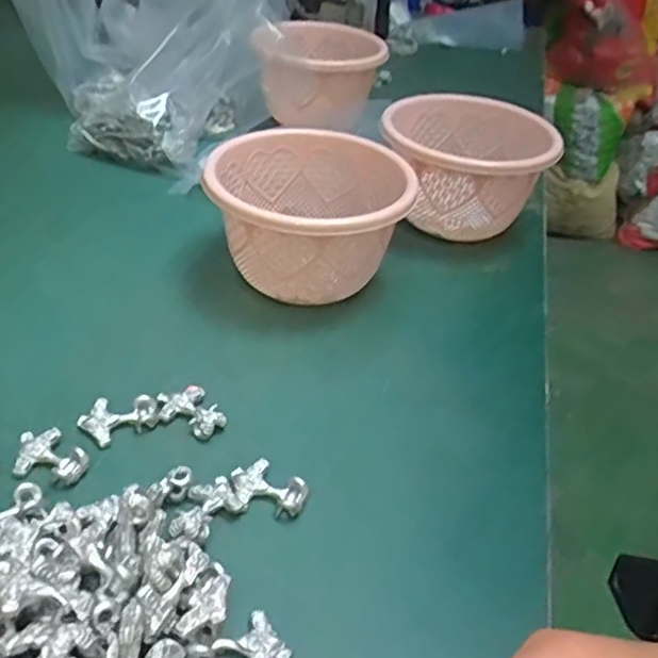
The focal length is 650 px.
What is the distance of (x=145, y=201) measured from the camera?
566 millimetres

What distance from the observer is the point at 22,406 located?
37.8cm

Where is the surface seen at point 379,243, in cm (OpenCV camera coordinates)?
(3.5, -6.0, 45.8)

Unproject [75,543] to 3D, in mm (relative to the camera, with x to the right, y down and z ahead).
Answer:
(-114, 96, 293)

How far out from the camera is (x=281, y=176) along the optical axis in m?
0.524

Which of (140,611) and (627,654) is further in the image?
(140,611)

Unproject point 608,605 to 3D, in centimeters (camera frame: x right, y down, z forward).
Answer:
(62.6, 61.9, 146.7)

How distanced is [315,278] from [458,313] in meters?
0.132

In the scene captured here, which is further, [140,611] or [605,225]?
[605,225]

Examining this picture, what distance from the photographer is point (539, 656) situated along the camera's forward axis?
0.209 meters

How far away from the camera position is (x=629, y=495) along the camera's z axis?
140.4 cm

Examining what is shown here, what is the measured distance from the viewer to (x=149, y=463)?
14.40 inches

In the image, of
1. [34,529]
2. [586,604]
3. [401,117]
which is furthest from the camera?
[586,604]

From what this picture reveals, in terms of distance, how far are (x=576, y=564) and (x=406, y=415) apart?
1.178 meters

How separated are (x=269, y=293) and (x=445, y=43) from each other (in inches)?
28.46

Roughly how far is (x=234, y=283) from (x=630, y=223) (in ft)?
7.934

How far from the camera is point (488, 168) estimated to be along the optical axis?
0.515m

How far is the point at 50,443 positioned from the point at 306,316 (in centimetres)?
18.9

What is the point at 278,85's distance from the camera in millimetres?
656

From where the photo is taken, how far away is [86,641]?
0.818 feet

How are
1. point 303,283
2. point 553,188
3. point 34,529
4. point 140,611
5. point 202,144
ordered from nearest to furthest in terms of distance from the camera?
point 140,611
point 34,529
point 303,283
point 202,144
point 553,188

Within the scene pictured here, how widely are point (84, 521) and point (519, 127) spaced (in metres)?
0.486

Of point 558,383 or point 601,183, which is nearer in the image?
point 558,383
